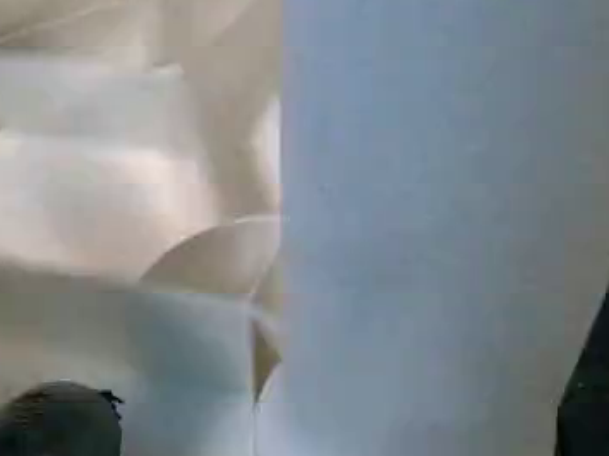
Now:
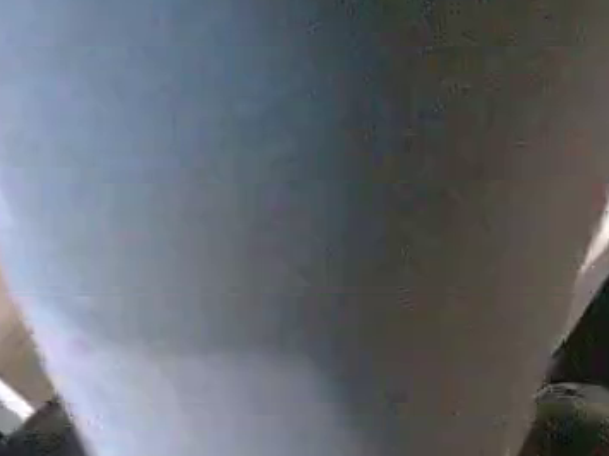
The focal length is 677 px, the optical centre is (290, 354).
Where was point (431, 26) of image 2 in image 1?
out of view
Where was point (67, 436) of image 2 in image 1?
on the gripper
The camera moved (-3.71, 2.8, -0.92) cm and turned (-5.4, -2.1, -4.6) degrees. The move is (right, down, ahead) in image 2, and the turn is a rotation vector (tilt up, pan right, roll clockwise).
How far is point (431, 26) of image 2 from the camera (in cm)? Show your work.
In image 1: out of view, so can't triangulate
Estimated depth ≈ 3.4 cm
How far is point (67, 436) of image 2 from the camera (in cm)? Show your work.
In image 1: it moves with the camera, so can't triangulate
Estimated depth ≈ 8.0 cm
